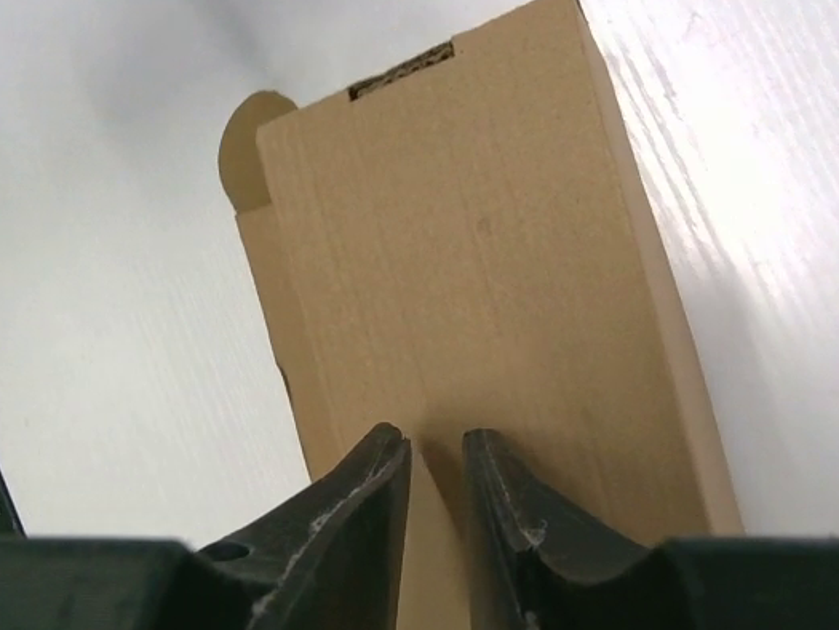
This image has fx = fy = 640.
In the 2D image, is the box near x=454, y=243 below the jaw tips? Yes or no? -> no
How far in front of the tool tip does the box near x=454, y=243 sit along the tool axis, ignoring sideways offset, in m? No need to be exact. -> about 0.04 m
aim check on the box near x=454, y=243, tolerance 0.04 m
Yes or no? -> yes
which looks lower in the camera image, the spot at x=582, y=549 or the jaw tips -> the spot at x=582, y=549
